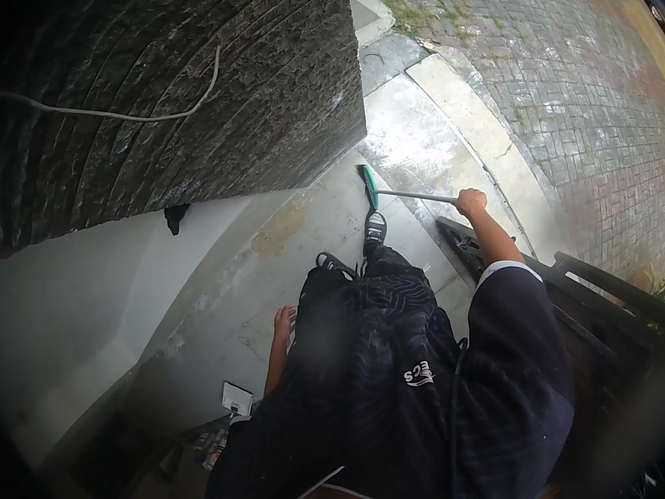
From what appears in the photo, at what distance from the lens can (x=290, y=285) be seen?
1.447m

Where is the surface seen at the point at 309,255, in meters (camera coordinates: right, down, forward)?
(-0.124, 0.030, 1.392)

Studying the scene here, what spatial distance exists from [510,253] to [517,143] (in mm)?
1481

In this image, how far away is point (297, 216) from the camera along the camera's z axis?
4.433 ft

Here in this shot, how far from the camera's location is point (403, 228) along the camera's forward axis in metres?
1.347

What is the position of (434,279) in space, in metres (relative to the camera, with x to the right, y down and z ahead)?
(0.586, 0.173, 1.381)

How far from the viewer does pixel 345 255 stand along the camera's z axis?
55.88 inches

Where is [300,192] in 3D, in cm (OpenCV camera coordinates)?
(-17.1, -30.3, 134.5)

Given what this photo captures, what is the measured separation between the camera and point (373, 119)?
1.278m

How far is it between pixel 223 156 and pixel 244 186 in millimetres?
218

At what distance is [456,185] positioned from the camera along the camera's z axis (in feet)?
4.317

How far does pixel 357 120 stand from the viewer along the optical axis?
2.876 ft

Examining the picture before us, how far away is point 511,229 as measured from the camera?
134.3cm

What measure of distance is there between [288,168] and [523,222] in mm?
1515

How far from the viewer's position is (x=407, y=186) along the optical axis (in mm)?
1315
